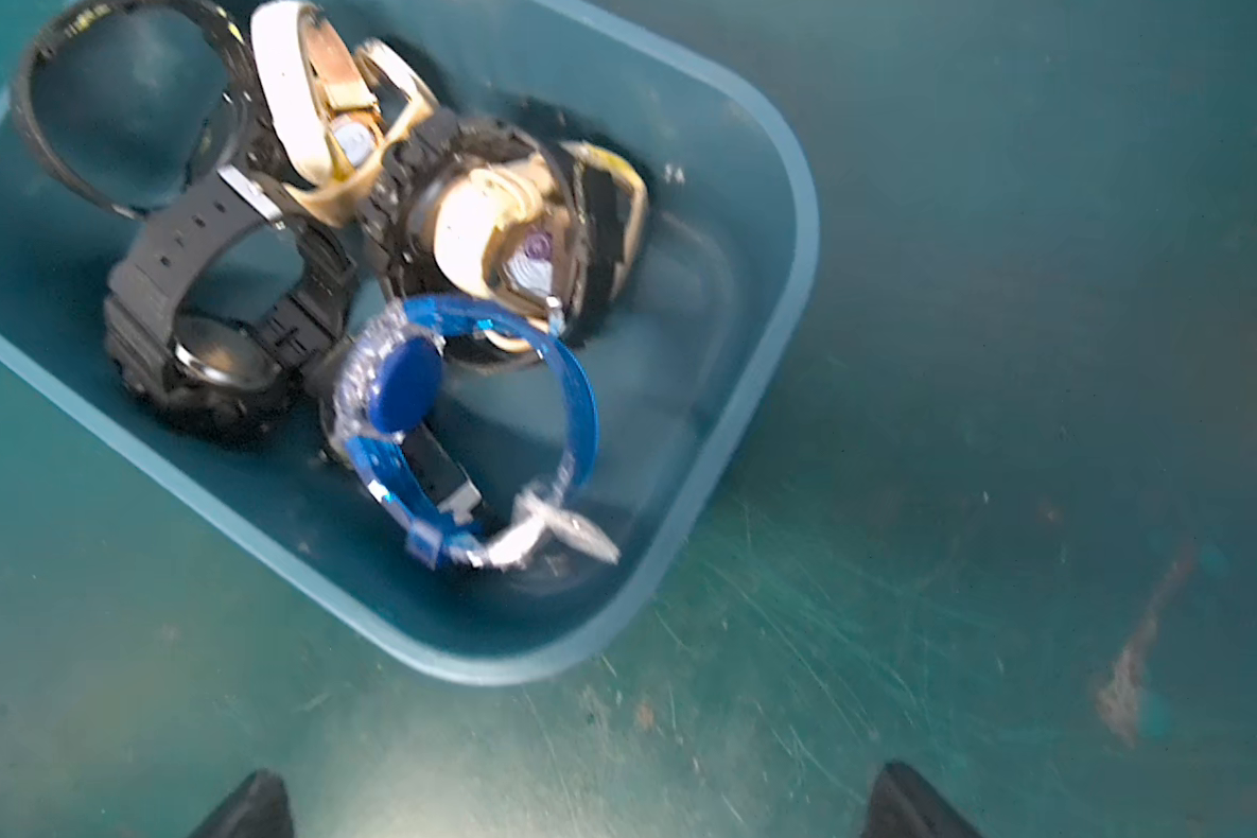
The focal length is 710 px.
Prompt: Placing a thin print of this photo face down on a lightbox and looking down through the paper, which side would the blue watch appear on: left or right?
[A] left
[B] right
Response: B

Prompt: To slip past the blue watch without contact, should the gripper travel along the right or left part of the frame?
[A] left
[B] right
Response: B

